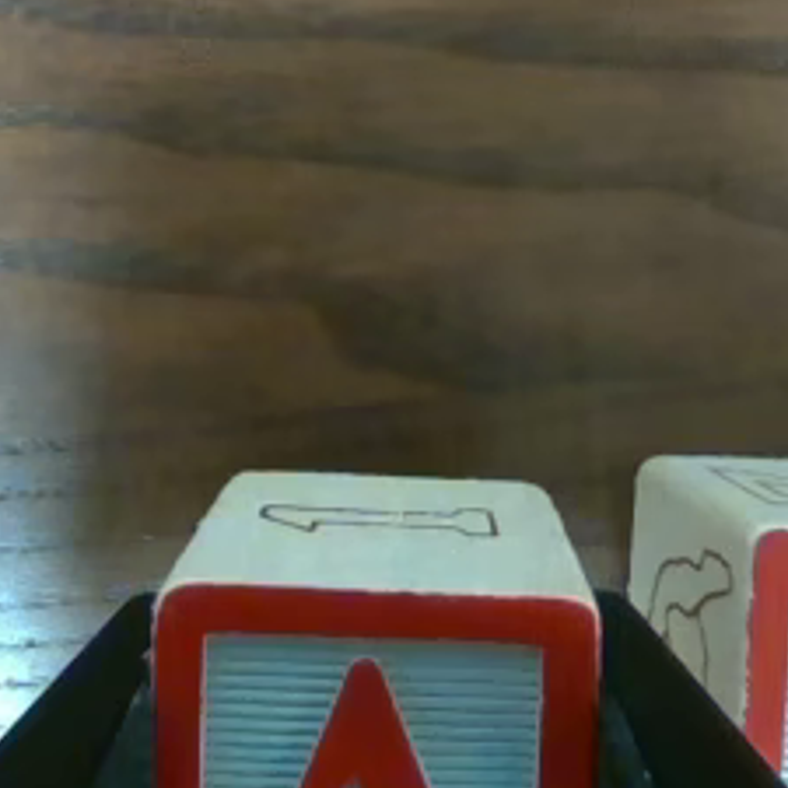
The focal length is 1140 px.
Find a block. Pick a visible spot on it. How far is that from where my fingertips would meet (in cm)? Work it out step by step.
Where the fingertips would meet: at (352, 656), depth ~ 9.5 cm
Block: at (379, 632), depth ~ 7.5 cm
Forward = object depth - fingertip depth = 7.5 - 9.5 = -2.0 cm
Right of the fingertips ~ 0.2 cm
Down from the fingertips ~ -0.9 cm
Distance = sqrt(forward**2 + right**2 + down**2) = sqrt((-2.0)**2 + 0.2**2 + (-0.9)**2) = 2.2 cm
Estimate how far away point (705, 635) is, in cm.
10.1
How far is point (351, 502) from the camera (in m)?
0.096
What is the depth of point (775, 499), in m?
0.103
